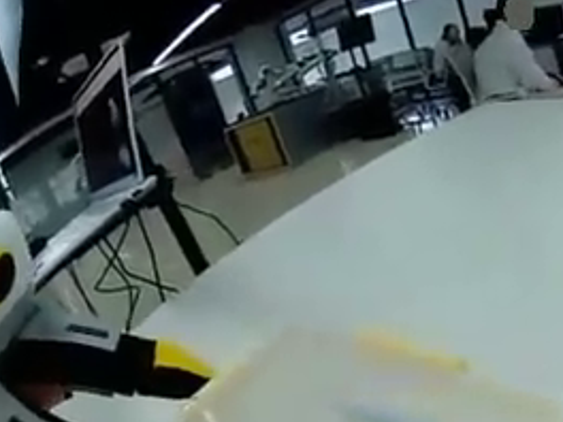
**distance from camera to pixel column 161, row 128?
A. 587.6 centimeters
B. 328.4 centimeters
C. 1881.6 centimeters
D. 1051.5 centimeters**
A. 587.6 centimeters

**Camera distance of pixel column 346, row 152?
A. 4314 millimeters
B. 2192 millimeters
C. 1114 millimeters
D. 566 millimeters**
A. 4314 millimeters

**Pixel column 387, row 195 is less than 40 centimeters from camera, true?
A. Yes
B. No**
B. No

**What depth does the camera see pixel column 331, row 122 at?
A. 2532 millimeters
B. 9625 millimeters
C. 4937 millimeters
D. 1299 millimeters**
C. 4937 millimeters

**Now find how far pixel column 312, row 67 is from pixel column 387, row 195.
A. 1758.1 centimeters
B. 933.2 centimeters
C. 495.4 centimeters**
C. 495.4 centimeters

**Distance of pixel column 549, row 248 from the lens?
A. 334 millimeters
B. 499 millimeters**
A. 334 millimeters

